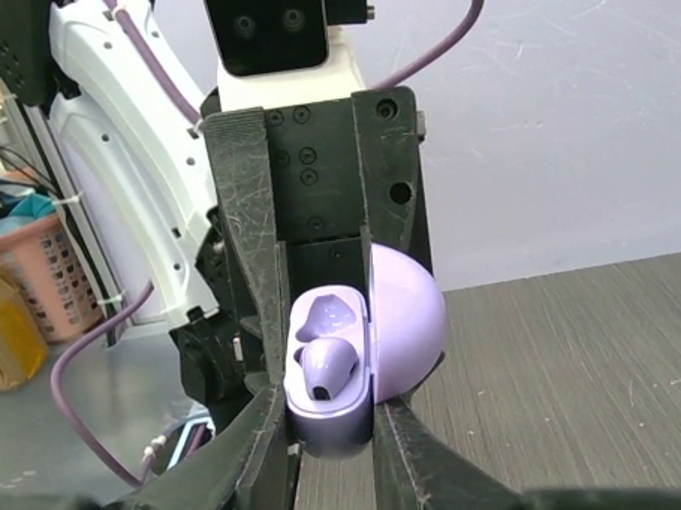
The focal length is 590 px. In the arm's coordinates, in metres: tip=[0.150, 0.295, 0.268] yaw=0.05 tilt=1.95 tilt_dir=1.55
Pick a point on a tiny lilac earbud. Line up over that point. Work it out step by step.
Tiny lilac earbud: at (328, 358)
Going straight down, the gripper lands at: (330, 397)
Offset right in the picture ≈ 0.003 m
Offset up in the picture ≈ -0.009 m (as if seen from straight overhead; perspective puts the point's pixel above the landing spot)
Picture right, in the arm's axes = (cos(yaw), sin(yaw)) = (cos(0.05), sin(0.05)) = (0.999, 0.050)
Picture up, in the arm's axes = (-sin(yaw), cos(yaw)) = (-0.050, 0.999)
Move = offset right · picture right + offset up · picture up = 0.003 · (0.999, 0.050) + (-0.009) · (-0.050, 0.999) = (0.003, -0.009) m
Goal = tip + move = (0.150, 0.295) + (0.003, -0.009) = (0.153, 0.286) m
Distance to move = √(0.003² + (-0.009)²) = 0.009 m
Lined up before moving (within 0.02 m)? 0.009 < 0.02, so yes
